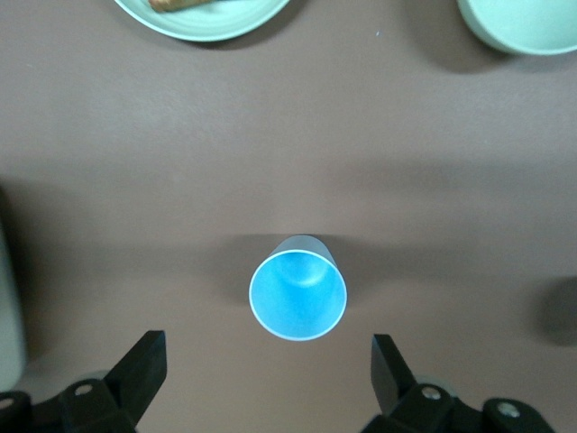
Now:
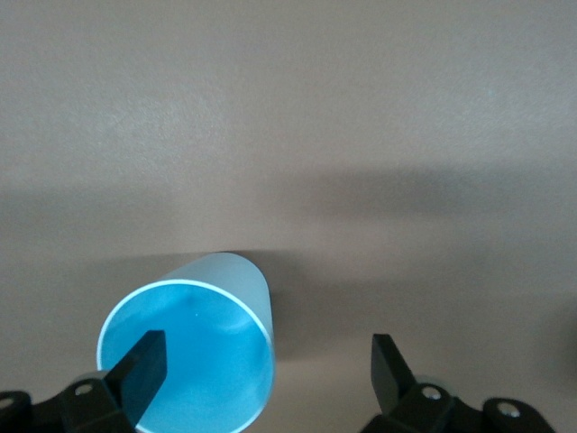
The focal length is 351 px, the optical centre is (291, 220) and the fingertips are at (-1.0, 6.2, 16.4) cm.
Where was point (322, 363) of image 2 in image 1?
[370, 304]
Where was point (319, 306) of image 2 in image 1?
[368, 267]
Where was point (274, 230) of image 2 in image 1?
[337, 215]
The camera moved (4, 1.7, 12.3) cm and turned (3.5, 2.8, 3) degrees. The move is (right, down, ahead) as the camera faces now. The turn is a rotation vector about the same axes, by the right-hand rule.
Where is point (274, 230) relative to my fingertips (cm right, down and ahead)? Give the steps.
Same point in image 1: (337, 215)
Lens distortion: small
Corrected for the turn = (337, 215) rotated by (-3.5, -2.8, -3) degrees = (320, 234)
Parallax in x = 320 - 274 = 46 px
Pixels from centre = 320 - 291 = 29 px
Depth = (focal length * move right - pixels from centre * move ahead) / parallax = (351 * 4 - 29 * 12.3) / 46 = (1404 - 356.7) / 46 = 1047.3 / 46 = 22.8 cm
Right of the camera = (x - centre x) * depth / focal length = (274 - 291) * 22.8 / 351 = -1.1 cm
Down from the camera = (y - centre y) * depth / focal length = (230 - 220) * 22.8 / 351 = 0.6 cm
Offset = (right, down, depth) - fingertips = (-1.1, 0.6, 22.8) - (-1.0, 6.2, 16.4) = (-0.1, -5.6, 6.4) cm
Between the fingers? no
